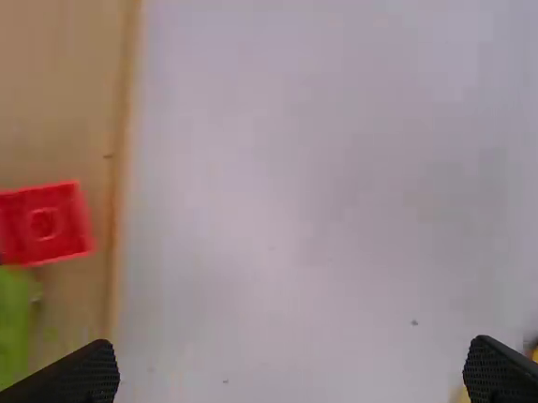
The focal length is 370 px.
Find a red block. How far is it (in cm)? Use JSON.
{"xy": [42, 224], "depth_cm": 14.9}
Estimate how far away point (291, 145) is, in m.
0.22
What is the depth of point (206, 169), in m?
0.20
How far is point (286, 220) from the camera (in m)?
0.21
